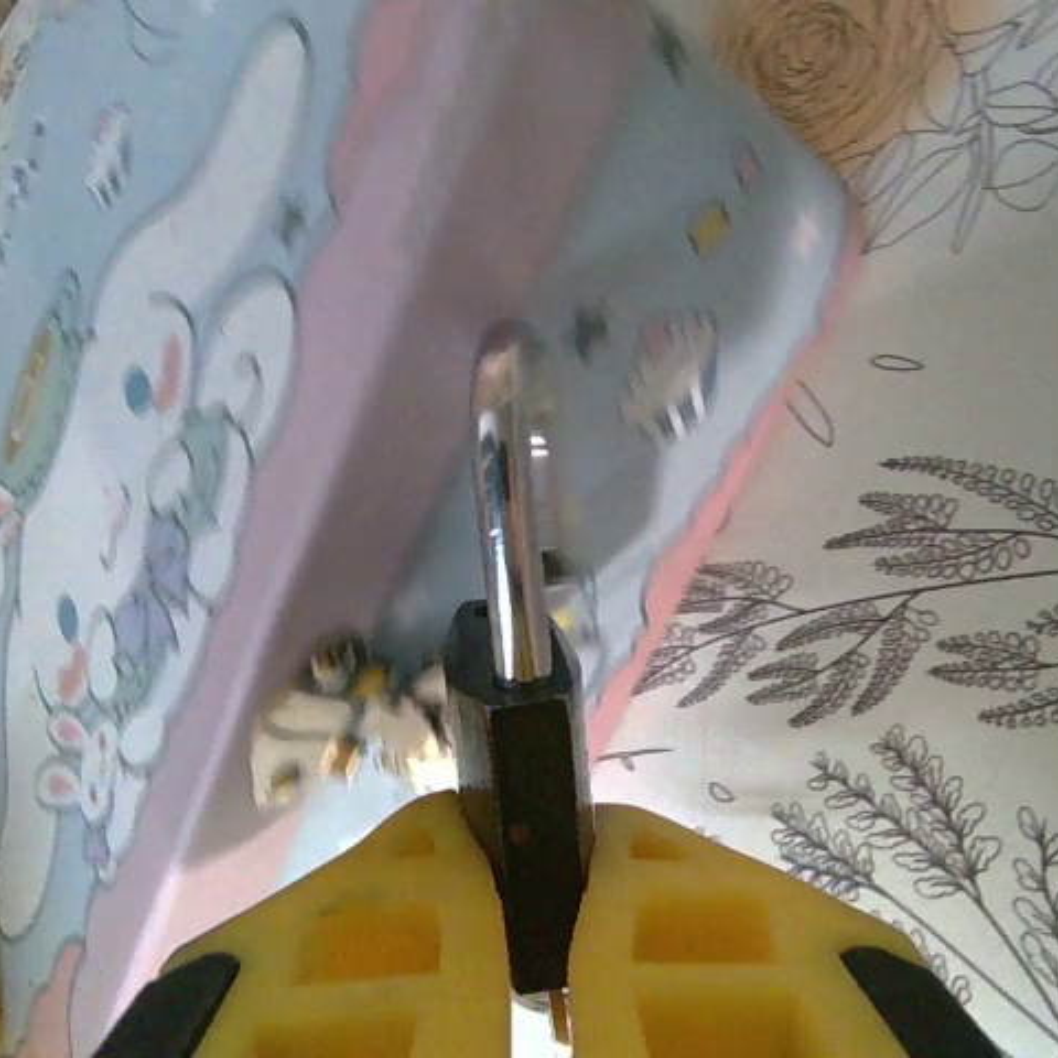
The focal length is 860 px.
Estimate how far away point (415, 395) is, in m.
0.081
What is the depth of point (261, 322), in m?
0.088
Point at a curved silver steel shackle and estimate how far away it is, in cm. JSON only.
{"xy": [510, 347], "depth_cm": 8.0}
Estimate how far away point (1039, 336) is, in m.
0.107
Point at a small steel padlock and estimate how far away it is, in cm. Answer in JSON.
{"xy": [510, 662], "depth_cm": 7.8}
